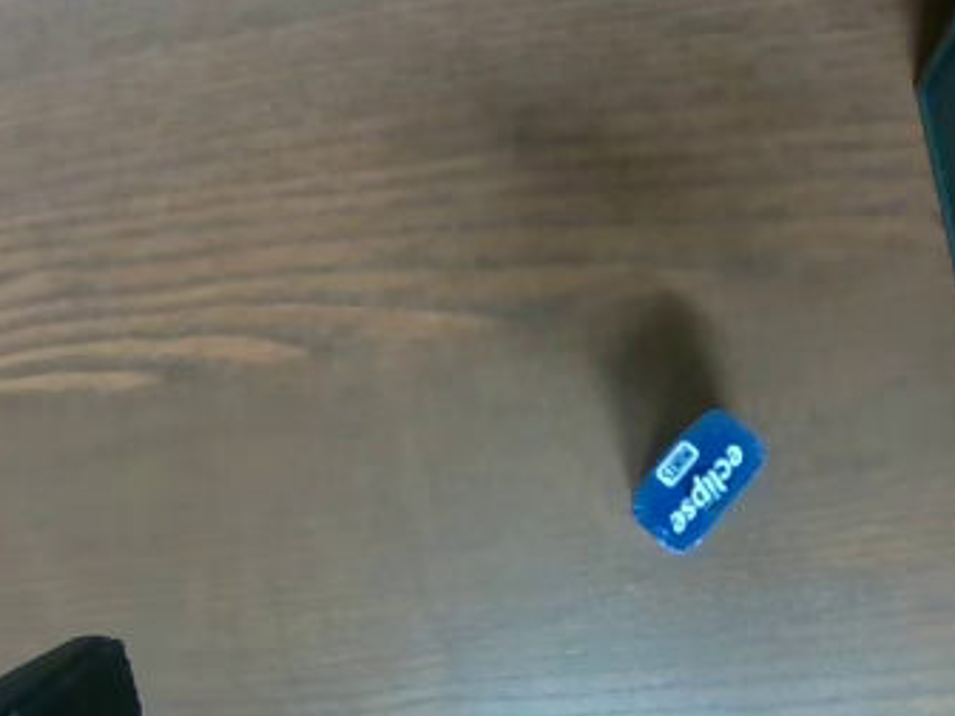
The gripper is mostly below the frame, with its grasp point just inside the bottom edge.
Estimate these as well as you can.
The distance from the gripper fingertips to the small blue Eclipse gum pack is what?

0.162 meters.

